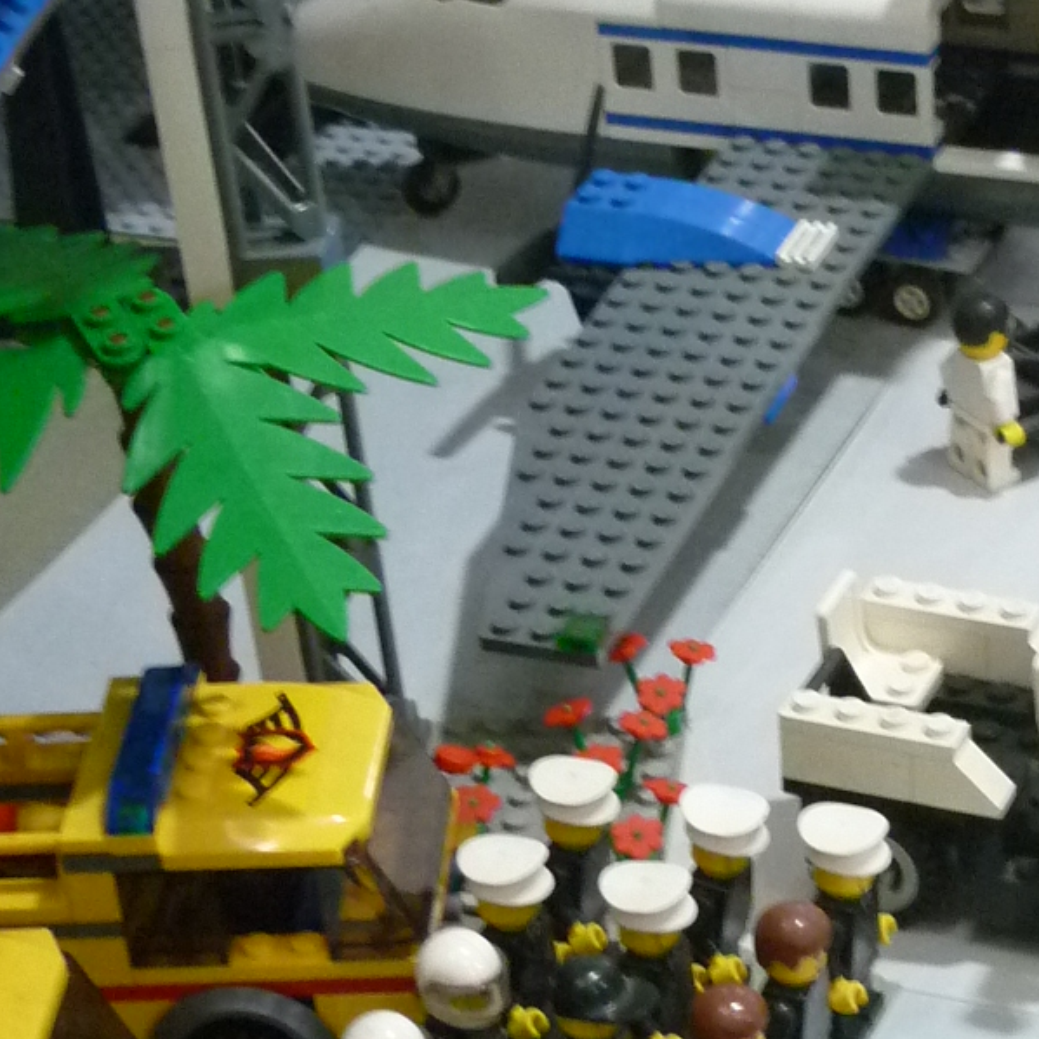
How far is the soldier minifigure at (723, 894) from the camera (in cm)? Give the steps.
Opposite edges: (723, 784), (723, 981)
Real size ~ 3.3 cm
Size in pixels = 981 - 784 = 197 px
Focal length ~ 3390 px
Depth = focal length * real size / size in pixels = 3390 * 3.3 / 197 = 56.8 cm
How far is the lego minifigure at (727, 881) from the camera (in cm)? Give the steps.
Opposite edges: (724, 784), (724, 980)
Real size ~ 3.3 cm
Size in pixels = 980 - 784 = 196 px
Depth = focal length * real size / size in pixels = 3390 * 3.3 / 196 = 57.1 cm
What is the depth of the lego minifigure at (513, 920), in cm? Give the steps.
Opposite edges: (475, 835), (542, 1037)
Real size ~ 3.5 cm
Size in pixels = sqrt((542 - 475)**2 + (1037 - 835)**2) = 213 px
Depth = focal length * real size / size in pixels = 3390 * 3.5 / 213 = 55.7 cm
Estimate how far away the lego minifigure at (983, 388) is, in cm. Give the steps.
Opposite edges: (969, 286), (992, 492)
Real size ~ 4.5 cm
Size in pixels = sqrt((992 - 969)**2 + (492 - 286)**2) = 207 px
Depth = focal length * real size / size in pixels = 3390 * 4.5 / 207 = 73.7 cm
